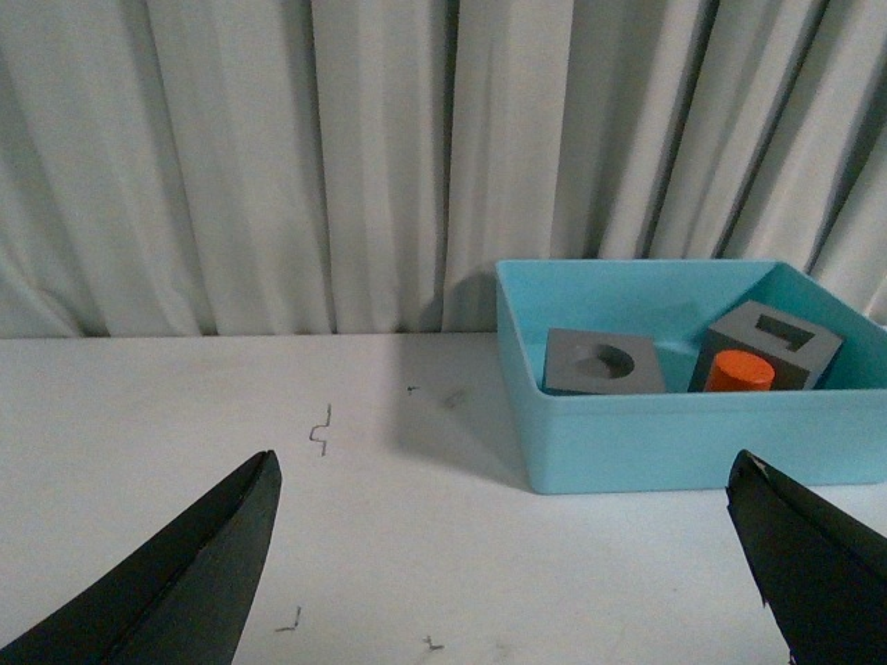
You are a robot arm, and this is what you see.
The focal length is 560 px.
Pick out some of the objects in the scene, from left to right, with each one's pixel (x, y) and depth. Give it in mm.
gray block with hole: [577, 362], 457 mm
orange cylinder: [733, 370], 439 mm
gray block with hole: [800, 352], 466 mm

